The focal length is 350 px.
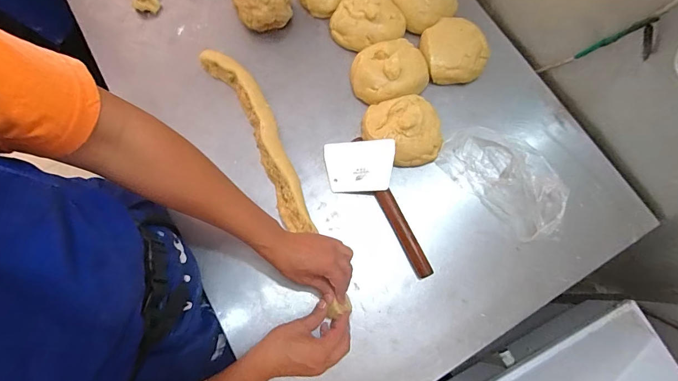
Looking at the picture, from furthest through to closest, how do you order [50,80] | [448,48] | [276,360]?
[448,48]
[276,360]
[50,80]

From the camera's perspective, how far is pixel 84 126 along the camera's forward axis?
32.9 centimetres

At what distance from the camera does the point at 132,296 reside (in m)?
0.38

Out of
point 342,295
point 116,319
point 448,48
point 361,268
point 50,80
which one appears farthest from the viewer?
point 448,48

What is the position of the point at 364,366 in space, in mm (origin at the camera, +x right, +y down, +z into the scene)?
(41, 287, 576)

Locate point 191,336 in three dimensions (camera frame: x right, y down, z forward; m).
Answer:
(-0.209, 0.207, 0.500)

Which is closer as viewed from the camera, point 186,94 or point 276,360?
point 276,360

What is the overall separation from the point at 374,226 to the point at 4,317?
0.49 meters

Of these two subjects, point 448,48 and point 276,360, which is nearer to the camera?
point 276,360

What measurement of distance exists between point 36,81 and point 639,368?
91.0 centimetres

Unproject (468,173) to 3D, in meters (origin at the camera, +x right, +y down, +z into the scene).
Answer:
(0.243, -0.032, 0.662)

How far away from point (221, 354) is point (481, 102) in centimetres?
68.8

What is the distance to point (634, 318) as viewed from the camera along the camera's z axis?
678 mm

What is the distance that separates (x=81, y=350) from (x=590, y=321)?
2.764 feet

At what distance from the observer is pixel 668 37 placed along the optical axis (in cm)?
52.3

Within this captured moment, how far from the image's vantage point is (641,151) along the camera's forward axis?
65.9 centimetres

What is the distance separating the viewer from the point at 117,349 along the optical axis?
354 millimetres

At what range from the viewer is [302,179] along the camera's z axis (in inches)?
26.24

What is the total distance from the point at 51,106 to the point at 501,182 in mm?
643

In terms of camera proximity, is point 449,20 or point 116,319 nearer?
point 116,319

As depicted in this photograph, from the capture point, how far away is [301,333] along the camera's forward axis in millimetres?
514

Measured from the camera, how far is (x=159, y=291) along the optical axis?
420mm

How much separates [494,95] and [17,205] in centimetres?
76.0
